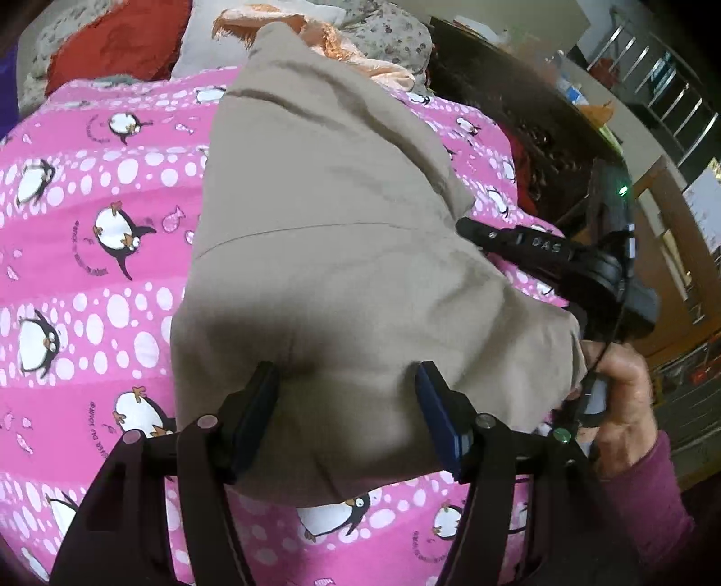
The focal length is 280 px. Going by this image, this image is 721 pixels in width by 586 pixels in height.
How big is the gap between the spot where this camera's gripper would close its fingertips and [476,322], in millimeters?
72

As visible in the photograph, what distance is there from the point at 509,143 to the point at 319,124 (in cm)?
55.0

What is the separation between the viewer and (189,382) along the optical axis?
111mm

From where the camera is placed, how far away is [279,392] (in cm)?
11.1

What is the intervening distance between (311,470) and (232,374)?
54 millimetres

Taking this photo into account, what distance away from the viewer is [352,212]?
0.151 m

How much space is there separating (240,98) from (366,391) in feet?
0.663

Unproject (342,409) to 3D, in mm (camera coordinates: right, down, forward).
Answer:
(-2, 47, 107)

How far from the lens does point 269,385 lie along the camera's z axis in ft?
0.321

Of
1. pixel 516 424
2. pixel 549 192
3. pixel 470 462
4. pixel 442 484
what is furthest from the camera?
pixel 549 192

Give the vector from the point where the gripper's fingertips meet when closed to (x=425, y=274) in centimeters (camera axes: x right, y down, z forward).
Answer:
(4.3, -4.6, 1.4)

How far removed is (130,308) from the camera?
0.148 metres

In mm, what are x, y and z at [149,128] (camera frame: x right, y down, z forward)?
(-187, -158, 177)

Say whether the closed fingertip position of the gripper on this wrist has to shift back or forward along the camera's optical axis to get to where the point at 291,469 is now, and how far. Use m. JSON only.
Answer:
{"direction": "back", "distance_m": 0.036}

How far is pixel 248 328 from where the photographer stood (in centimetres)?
11.7

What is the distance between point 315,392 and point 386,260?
0.244 feet

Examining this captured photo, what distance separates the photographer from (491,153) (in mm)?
448

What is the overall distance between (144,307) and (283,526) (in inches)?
6.57

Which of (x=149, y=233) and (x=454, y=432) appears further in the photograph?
(x=149, y=233)

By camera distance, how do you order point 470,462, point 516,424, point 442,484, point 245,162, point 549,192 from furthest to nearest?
point 549,192 → point 442,484 → point 245,162 → point 516,424 → point 470,462

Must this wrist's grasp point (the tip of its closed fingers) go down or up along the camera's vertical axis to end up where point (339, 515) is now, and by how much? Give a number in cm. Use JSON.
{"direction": "down", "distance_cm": 10.5}

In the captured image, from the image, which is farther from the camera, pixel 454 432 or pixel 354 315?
pixel 354 315

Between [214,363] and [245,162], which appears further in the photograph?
[245,162]

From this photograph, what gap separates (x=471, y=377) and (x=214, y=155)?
190 millimetres

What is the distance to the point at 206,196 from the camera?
13.5cm

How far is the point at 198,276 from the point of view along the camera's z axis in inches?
4.69

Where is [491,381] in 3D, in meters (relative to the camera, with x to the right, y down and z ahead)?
(0.069, 0.041, 0.115)
